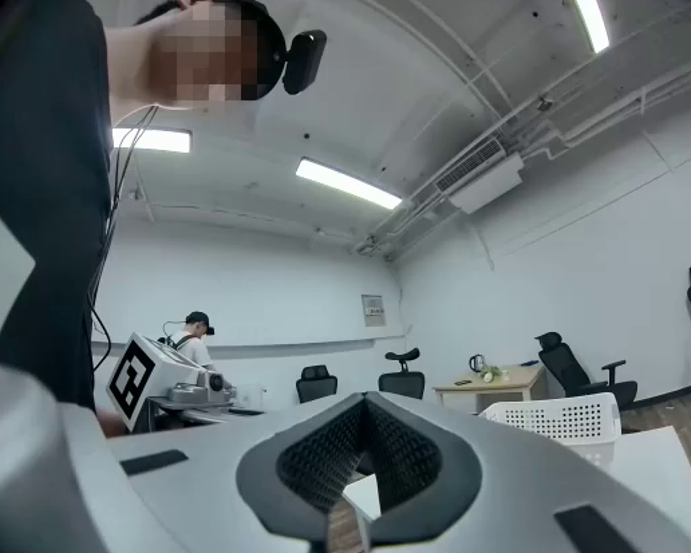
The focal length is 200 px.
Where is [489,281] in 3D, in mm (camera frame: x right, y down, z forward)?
(1915, 44, 2331)

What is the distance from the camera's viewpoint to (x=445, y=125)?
1.910 metres

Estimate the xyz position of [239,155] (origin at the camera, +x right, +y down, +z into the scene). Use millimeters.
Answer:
(-1237, -1392, 2079)

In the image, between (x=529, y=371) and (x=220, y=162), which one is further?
(x=220, y=162)

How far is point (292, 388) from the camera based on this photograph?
2414 millimetres

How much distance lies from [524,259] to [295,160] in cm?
297.6

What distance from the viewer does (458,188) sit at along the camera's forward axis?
7.152 feet

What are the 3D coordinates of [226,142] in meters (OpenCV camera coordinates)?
(-1.253, -1.406, 1.816)

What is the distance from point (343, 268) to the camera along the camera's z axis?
3.493 m

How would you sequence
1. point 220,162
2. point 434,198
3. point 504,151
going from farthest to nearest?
point 434,198 → point 220,162 → point 504,151

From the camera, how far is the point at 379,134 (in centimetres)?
207.6

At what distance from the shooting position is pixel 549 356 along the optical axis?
1.193m

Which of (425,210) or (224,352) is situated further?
(425,210)

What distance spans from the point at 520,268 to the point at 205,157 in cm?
395.6

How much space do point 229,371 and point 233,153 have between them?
2521 mm

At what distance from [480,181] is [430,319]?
217.7 centimetres

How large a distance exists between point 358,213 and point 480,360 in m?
2.798

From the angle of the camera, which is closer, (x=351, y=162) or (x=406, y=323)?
(x=351, y=162)

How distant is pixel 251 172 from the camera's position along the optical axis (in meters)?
2.305

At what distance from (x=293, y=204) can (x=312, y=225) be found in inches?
17.17

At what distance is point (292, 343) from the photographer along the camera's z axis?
2606 mm

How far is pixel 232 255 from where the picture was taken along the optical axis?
2683 millimetres

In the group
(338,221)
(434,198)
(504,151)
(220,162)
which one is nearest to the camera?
(504,151)
